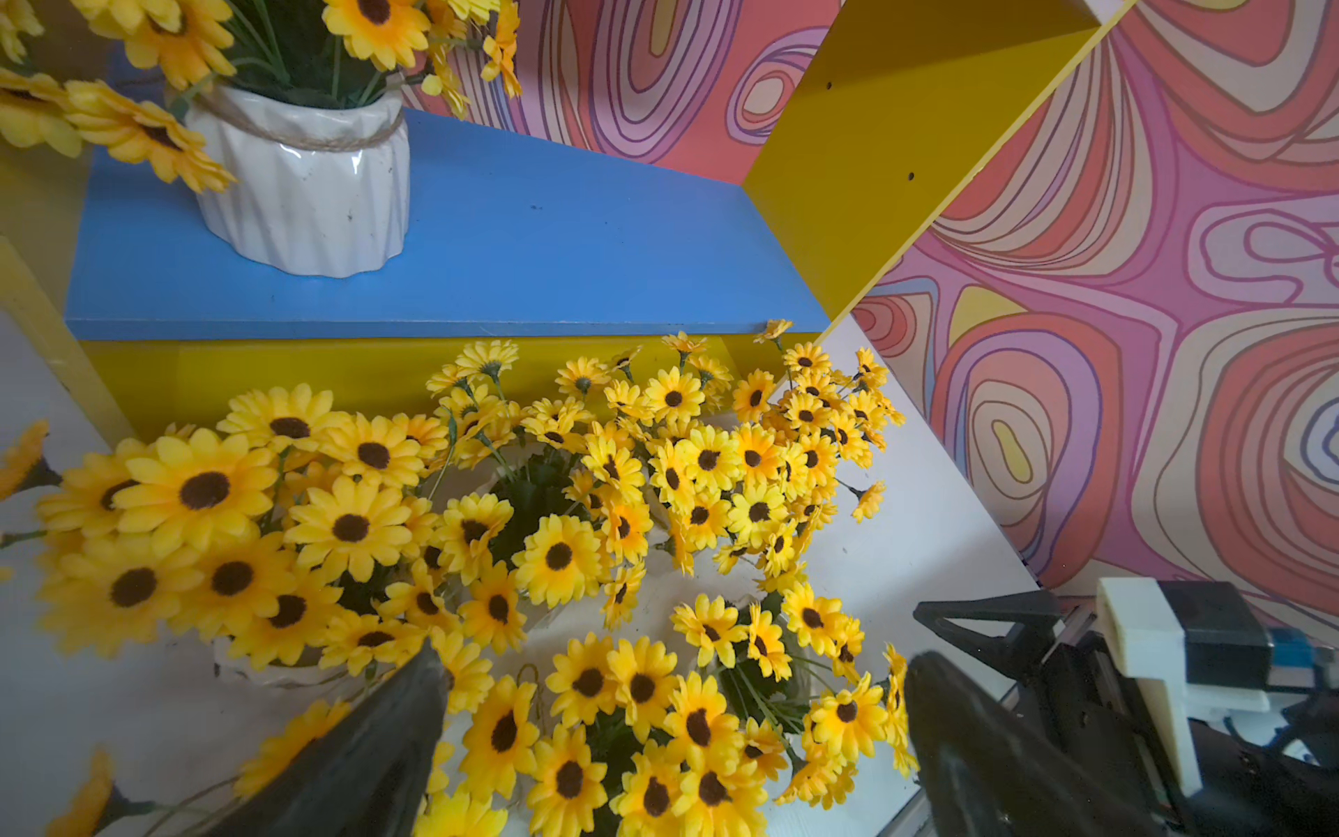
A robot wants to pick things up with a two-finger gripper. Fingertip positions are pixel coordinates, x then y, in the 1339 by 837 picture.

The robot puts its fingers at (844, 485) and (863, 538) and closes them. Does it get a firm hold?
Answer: Yes

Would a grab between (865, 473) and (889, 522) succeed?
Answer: No

